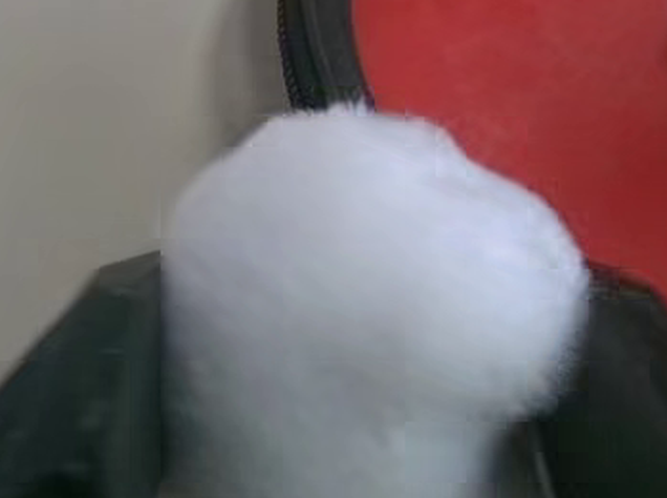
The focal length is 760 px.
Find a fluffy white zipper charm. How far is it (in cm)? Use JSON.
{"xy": [373, 298], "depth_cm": 7.5}
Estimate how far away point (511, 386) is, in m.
0.076
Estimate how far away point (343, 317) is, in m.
0.075
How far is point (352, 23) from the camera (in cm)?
13.4
